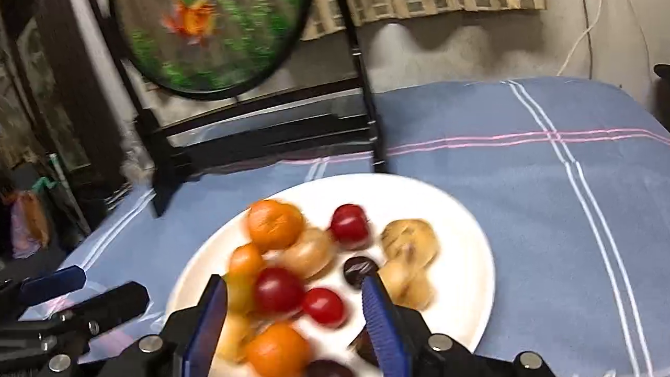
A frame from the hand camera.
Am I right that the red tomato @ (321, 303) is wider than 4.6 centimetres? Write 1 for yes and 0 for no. 0
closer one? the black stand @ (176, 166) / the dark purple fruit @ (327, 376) The dark purple fruit is nearer.
